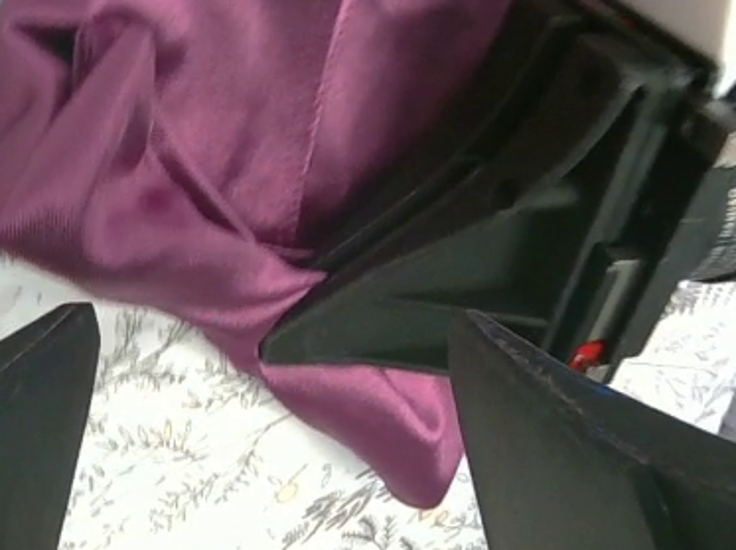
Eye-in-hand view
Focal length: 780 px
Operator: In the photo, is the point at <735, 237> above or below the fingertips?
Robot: above
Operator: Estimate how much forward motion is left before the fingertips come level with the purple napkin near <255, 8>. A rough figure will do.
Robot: about 8 cm
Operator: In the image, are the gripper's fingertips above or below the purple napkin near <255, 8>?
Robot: below
